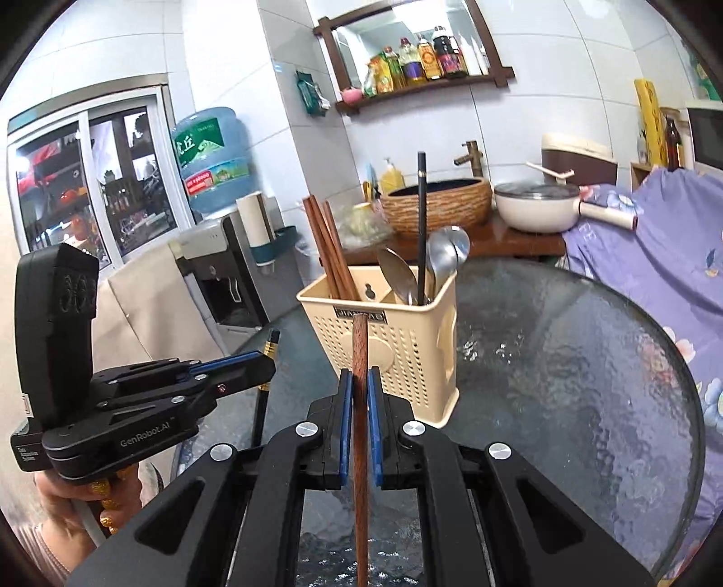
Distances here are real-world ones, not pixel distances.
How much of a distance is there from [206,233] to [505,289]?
871 mm

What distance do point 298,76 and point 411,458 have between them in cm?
117.1

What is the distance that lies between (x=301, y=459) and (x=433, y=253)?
0.652 ft

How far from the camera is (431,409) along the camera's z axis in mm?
253

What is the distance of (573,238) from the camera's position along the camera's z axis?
22.76 inches

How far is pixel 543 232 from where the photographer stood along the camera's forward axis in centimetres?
64.1

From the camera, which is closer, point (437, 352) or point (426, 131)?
point (437, 352)

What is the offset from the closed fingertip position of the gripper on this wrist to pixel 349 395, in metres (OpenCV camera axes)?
(-0.005, -0.003, -0.031)

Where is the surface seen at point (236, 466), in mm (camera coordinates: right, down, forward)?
(-34, 45, 62)

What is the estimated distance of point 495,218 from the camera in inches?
32.89

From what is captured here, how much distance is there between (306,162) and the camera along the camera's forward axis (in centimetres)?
87.3

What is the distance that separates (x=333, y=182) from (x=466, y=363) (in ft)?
3.010

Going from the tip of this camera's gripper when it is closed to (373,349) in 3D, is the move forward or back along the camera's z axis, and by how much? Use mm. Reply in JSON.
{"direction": "forward", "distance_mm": 114}

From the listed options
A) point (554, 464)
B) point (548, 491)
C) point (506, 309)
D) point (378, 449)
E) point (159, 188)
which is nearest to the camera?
point (548, 491)

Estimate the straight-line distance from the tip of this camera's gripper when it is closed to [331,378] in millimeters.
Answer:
269

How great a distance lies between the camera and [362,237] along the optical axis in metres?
0.925

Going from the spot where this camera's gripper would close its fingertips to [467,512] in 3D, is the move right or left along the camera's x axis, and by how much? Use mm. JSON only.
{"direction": "right", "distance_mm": 23}

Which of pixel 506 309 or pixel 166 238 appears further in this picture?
pixel 166 238

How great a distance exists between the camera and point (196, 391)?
0.373ft

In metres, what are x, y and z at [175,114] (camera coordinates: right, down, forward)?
(-0.811, -0.828, 0.790)

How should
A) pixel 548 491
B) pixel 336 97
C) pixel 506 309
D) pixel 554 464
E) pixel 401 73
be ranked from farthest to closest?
pixel 336 97 > pixel 401 73 > pixel 506 309 > pixel 554 464 > pixel 548 491

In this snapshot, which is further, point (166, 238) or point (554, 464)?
point (166, 238)

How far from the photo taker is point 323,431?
7.9cm

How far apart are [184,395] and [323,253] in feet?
0.705

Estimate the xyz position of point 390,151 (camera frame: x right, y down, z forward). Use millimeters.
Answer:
(127, -663, 1075)

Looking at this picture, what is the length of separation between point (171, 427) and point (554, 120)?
1.295 meters

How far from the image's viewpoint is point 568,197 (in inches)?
21.22
